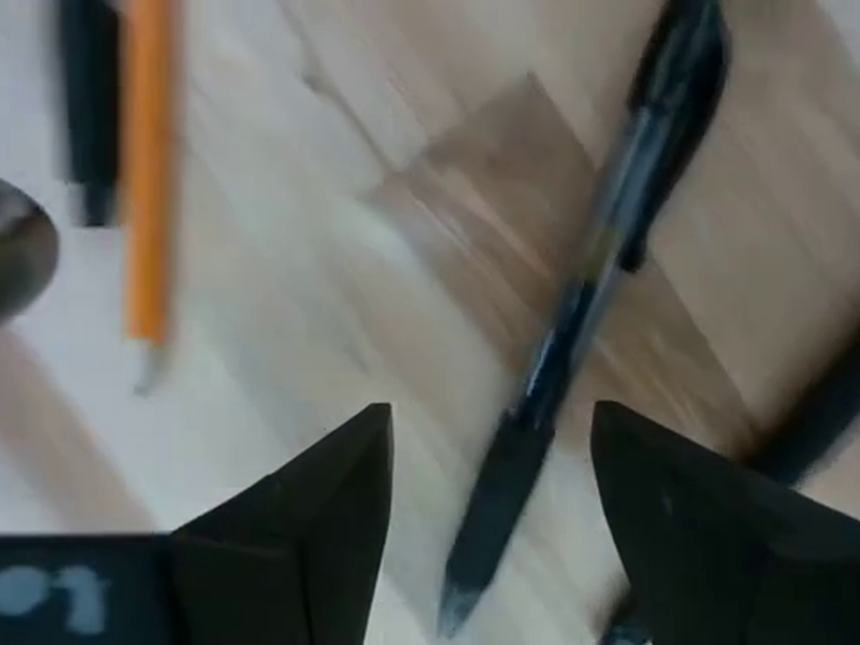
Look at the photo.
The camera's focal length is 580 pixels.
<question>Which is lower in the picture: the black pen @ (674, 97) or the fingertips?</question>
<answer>The fingertips.</answer>
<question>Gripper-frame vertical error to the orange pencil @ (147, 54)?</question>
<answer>2.7 inches up.</answer>
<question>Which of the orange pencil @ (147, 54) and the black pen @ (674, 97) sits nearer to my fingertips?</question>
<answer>The black pen.</answer>
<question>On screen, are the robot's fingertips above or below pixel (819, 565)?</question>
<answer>Above.</answer>
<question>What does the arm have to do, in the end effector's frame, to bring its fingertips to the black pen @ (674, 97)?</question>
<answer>1.1 inches right, 2.3 inches up, 0.3 inches forward.</answer>
